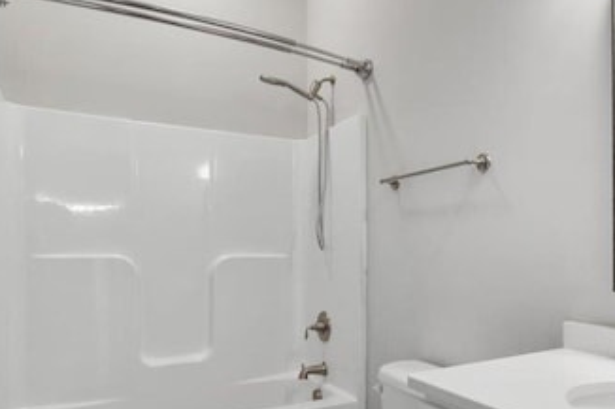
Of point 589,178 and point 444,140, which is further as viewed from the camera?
point 444,140

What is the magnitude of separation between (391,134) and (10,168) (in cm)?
165

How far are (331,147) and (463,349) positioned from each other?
1.36m

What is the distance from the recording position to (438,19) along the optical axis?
1.90m

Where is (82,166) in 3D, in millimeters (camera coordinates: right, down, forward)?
(-997, -150, 2621)

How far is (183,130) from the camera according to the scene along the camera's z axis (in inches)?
110

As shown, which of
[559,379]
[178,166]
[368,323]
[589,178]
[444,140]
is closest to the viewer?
[559,379]

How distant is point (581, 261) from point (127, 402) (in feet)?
7.22

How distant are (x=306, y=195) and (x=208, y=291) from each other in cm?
75

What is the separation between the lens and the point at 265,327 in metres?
2.84

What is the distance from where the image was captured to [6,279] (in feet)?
8.00

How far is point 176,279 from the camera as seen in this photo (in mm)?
2708

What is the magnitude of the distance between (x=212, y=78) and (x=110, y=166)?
2.58 feet

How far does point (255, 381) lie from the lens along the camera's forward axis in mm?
2719

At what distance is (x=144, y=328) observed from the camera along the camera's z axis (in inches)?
103

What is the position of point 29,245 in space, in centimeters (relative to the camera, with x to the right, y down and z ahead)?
(-118, 21, 250)

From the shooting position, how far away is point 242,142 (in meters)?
2.91

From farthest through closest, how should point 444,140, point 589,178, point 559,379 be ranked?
point 444,140
point 589,178
point 559,379

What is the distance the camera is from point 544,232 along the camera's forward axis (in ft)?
4.38

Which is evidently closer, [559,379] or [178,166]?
[559,379]

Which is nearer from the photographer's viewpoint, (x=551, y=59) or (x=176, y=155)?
(x=551, y=59)

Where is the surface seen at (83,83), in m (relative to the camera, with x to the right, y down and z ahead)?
(-1.04, -0.56, 2.82)

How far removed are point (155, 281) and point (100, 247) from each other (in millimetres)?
285
